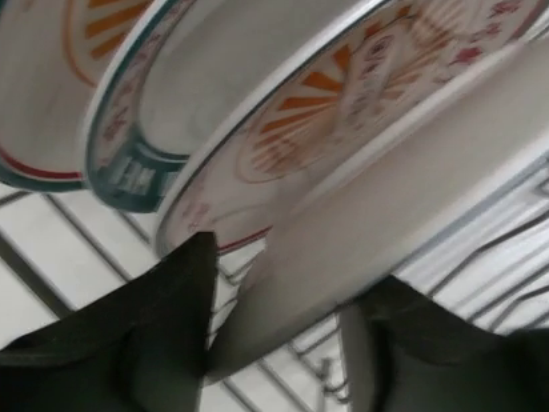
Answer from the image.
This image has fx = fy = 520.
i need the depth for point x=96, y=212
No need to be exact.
31 cm
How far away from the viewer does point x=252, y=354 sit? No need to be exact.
11 cm
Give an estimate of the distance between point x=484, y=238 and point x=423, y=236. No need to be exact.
22 cm
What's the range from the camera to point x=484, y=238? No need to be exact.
29 cm
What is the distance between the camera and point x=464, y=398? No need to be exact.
5 cm
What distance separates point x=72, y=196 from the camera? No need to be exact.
31 cm
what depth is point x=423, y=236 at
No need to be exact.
9 cm
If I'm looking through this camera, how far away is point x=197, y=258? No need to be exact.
12 cm
